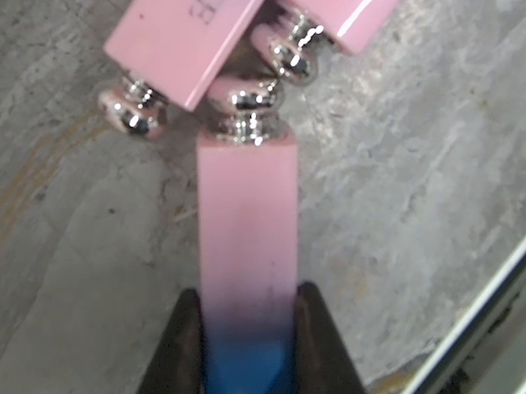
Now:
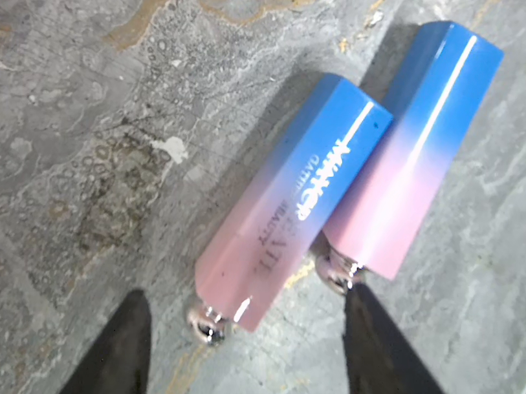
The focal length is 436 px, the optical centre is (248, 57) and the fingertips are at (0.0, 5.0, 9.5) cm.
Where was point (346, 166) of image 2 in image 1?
out of view
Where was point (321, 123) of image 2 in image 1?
out of view
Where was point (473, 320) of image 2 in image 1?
[448, 173]
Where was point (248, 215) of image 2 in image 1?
out of view
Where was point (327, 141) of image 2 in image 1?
out of view
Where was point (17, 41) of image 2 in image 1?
out of view
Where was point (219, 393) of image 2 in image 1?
[89, 199]
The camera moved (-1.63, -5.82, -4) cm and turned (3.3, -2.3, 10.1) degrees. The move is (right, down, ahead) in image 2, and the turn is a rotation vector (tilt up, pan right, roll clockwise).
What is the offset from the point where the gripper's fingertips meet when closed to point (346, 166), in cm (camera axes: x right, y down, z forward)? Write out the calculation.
In image 1: out of view, so can't triangulate
Depth ≈ 11.9 cm
Right of the camera ≈ 2.7 cm
Down from the camera ≈ 2.8 cm
Offset = (right, down, depth) − fingertips = (2.7, 2.8, 11.9) − (0.0, 5.0, 9.5) = (2.7, -2.2, 2.4) cm
Between the fingers? no
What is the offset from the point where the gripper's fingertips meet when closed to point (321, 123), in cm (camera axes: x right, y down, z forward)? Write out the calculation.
In image 1: out of view, so can't triangulate
Depth ≈ 11.8 cm
Right of the camera = (x − centre x) × depth / focal length = (321 − 248) × 11.8 / 436 = 2.0 cm
Down from the camera = (y − centre y) × depth / focal length = (123 − 57) × 11.8 / 436 = 1.8 cm
Offset = (right, down, depth) − fingertips = (2.0, 1.8, 11.8) − (0.0, 5.0, 9.5) = (2.0, -3.2, 2.3) cm
Between the fingers? no
